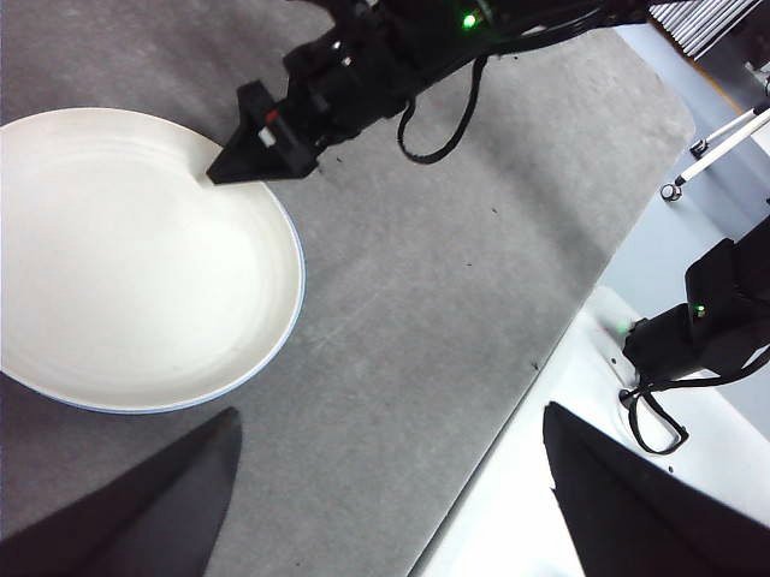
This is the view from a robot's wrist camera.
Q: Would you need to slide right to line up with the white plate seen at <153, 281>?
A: no
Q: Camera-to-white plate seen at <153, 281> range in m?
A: 0.339
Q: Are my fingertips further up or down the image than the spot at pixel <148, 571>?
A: up
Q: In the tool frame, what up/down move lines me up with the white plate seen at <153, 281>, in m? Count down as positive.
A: 0.044
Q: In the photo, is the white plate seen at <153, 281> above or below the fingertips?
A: above
